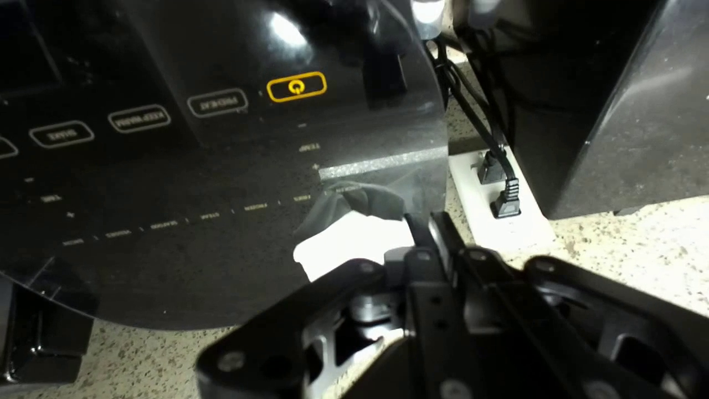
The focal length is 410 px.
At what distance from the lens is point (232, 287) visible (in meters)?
0.273

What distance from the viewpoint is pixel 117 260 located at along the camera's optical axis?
0.775ft

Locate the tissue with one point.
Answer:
[349,244]

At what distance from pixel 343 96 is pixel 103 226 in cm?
14.5

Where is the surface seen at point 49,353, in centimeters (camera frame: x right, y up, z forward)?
(-20.6, -10.3, 27.3)

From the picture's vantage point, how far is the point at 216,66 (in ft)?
0.502

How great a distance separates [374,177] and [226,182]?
7.4 centimetres

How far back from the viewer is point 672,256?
0.348 metres

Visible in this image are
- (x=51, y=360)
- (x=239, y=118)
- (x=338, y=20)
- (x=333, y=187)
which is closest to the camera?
(x=338, y=20)

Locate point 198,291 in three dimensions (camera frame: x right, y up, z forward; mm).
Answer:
(-106, -61, 272)

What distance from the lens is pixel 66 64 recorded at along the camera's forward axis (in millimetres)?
145

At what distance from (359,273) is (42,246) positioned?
0.197m

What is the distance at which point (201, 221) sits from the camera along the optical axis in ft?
0.719

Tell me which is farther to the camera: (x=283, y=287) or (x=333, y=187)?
(x=283, y=287)

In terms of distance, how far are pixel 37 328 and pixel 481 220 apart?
1.144 feet

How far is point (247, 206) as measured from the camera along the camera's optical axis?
0.706ft

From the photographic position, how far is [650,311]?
0.323 feet

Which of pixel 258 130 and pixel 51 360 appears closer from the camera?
pixel 258 130
